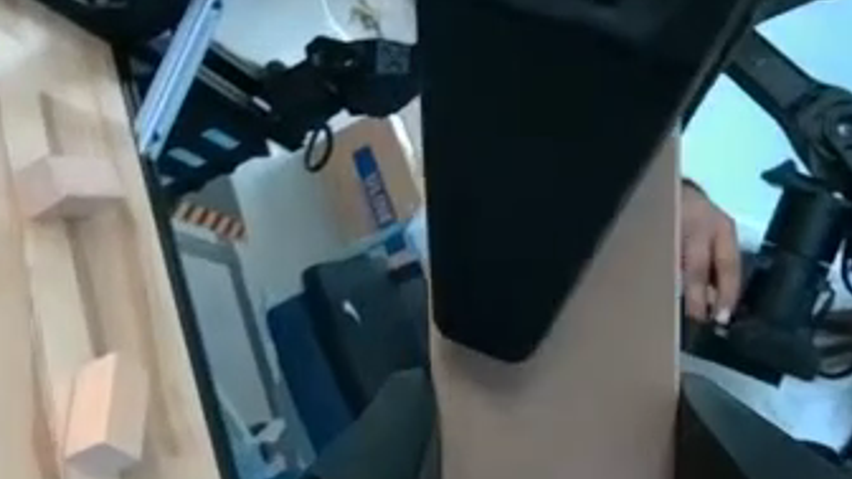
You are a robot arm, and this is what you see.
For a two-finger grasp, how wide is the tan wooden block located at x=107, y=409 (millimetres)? That'd be about 42mm.
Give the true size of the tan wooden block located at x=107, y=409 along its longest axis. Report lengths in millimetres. Best guess, 70mm.
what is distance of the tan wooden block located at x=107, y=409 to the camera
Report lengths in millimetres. 455mm, roughly.
